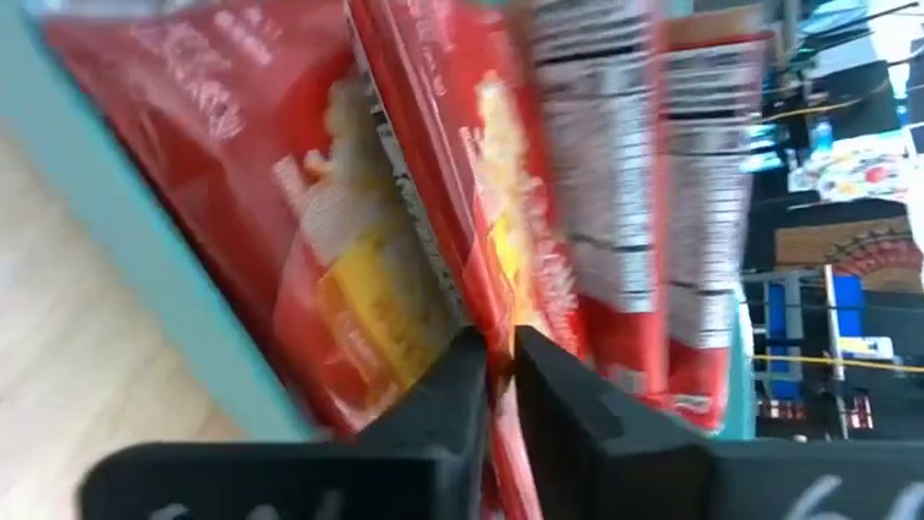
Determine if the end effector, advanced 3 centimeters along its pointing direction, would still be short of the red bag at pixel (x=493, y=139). no
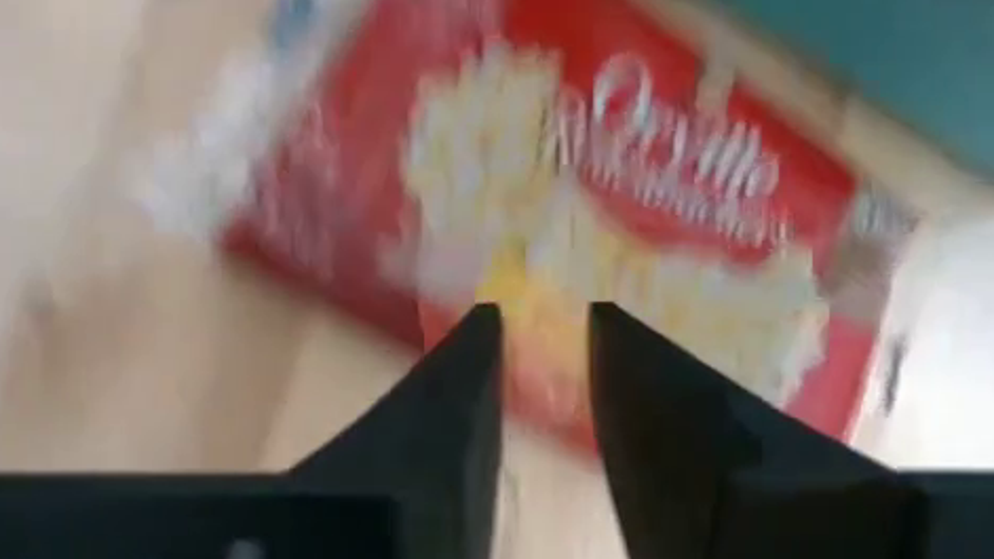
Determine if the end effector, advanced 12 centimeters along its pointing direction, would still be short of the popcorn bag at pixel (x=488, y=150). no
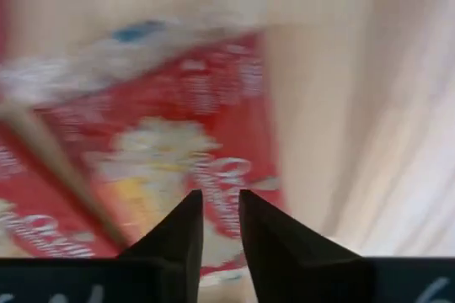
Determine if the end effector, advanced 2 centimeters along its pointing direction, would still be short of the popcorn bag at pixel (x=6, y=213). yes
